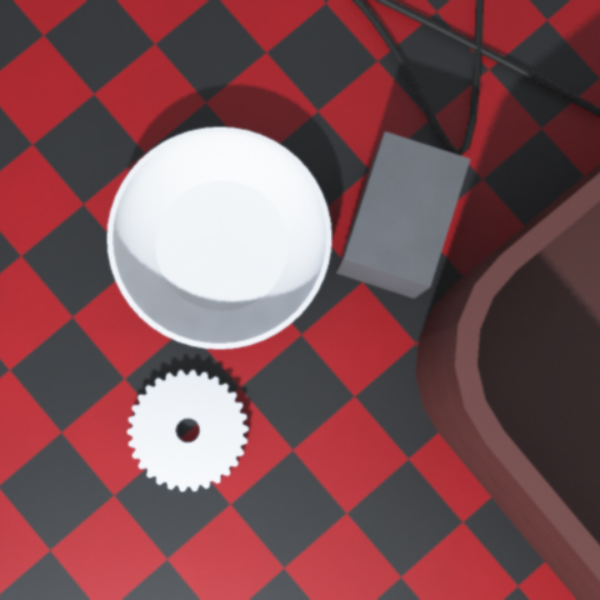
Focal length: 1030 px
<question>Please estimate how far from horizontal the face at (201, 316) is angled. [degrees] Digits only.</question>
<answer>35</answer>
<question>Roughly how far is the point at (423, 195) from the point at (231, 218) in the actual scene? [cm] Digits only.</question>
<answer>9.0</answer>
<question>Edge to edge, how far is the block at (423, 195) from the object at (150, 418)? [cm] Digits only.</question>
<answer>7.0</answer>
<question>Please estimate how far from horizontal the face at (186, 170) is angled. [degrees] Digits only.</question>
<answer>39</answer>
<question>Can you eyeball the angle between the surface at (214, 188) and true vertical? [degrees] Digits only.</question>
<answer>90</answer>
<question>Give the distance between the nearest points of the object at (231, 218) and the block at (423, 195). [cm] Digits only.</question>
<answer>0.5</answer>
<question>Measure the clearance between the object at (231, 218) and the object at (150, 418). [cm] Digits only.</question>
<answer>1.4</answer>
